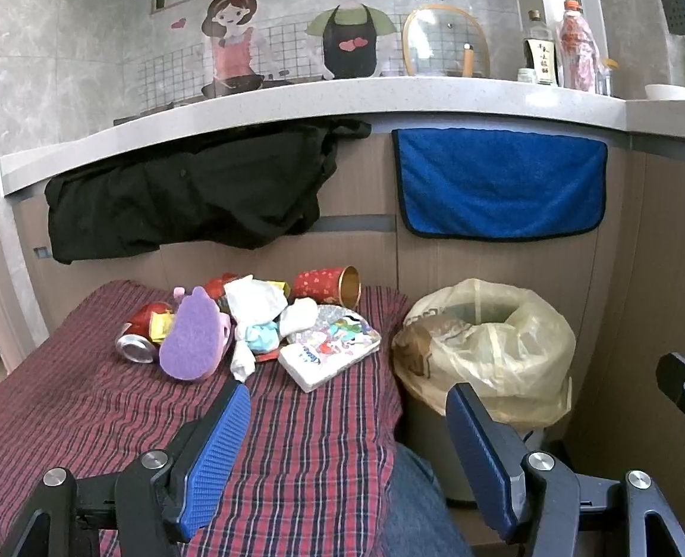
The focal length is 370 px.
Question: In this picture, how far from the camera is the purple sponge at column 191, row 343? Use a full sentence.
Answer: The distance from the camera to the purple sponge at column 191, row 343 is 38.7 centimetres.

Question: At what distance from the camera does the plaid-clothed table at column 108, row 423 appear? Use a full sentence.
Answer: The distance between the camera and the plaid-clothed table at column 108, row 423 comes out to 31.9 centimetres.

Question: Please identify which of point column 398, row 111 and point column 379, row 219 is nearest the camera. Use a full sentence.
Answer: Of point column 379, row 219 and point column 398, row 111, the one nearer the lens is point column 398, row 111.

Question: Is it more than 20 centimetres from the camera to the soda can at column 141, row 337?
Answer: yes

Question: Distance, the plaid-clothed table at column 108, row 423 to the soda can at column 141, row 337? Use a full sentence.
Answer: The distance separating the plaid-clothed table at column 108, row 423 and the soda can at column 141, row 337 is roughly 12.4 centimetres.

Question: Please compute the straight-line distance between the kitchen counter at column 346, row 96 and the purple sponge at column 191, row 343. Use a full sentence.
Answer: The vector from the kitchen counter at column 346, row 96 to the purple sponge at column 191, row 343 has a length of 38.9 centimetres.

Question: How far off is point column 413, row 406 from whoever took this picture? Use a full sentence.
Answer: The distance from the camera to point column 413, row 406 is 47.7 centimetres.

